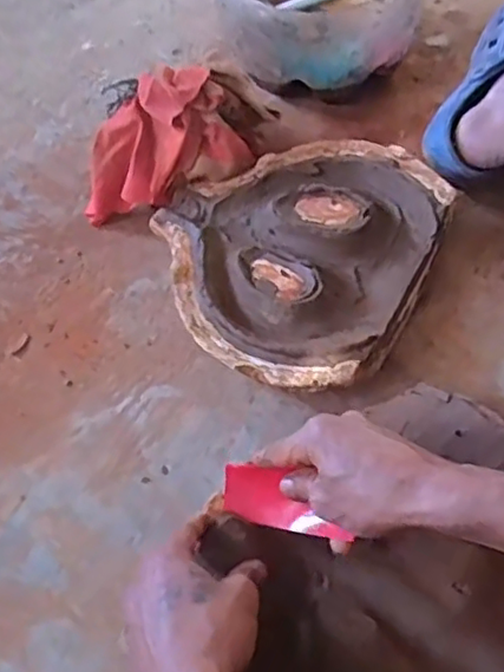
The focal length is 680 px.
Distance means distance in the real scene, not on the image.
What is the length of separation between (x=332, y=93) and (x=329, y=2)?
0.498ft

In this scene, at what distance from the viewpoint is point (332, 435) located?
435 mm

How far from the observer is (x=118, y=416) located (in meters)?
0.609

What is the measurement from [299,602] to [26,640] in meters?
0.210

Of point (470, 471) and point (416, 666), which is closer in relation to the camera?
point (470, 471)

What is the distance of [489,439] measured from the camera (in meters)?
0.484

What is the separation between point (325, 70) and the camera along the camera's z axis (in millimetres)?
755

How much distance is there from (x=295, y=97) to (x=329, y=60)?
8.4 centimetres

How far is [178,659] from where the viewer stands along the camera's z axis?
13.81 inches

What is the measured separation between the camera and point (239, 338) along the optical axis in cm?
58.0

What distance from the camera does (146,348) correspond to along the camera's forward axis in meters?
0.648

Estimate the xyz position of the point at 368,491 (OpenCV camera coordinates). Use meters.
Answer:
(0.070, 0.093, 0.399)

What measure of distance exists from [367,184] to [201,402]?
264 millimetres

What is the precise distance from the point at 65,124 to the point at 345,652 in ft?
2.192

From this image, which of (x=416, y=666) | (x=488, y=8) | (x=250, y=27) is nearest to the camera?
(x=416, y=666)

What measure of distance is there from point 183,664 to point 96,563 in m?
0.207

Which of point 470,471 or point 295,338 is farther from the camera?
point 295,338

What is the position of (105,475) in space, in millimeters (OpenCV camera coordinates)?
(-124, 119, 577)

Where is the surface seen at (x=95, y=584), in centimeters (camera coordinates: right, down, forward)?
(-12.2, 19.3, 52.4)

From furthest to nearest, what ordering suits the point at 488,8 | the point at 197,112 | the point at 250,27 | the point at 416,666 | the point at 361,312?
the point at 488,8, the point at 250,27, the point at 197,112, the point at 361,312, the point at 416,666

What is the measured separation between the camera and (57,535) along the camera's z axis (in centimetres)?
55.1

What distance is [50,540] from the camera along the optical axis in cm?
54.9

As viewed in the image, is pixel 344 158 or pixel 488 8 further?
pixel 488 8
